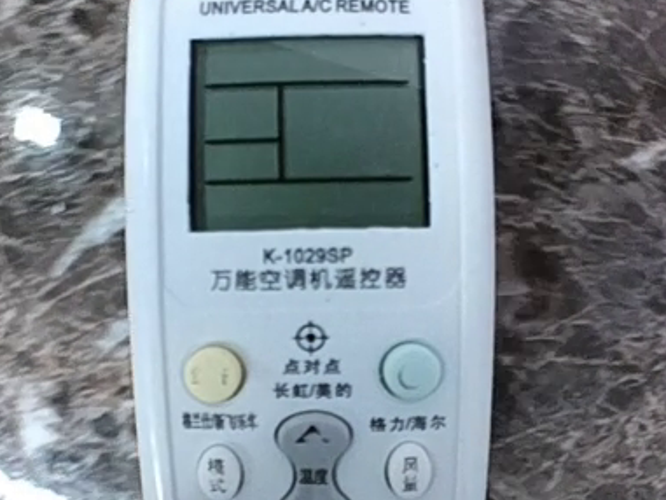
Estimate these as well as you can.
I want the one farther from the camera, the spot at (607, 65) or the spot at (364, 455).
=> spot at (607, 65)
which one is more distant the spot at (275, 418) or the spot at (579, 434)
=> spot at (579, 434)
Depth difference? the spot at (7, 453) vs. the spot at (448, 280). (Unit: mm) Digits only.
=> 33
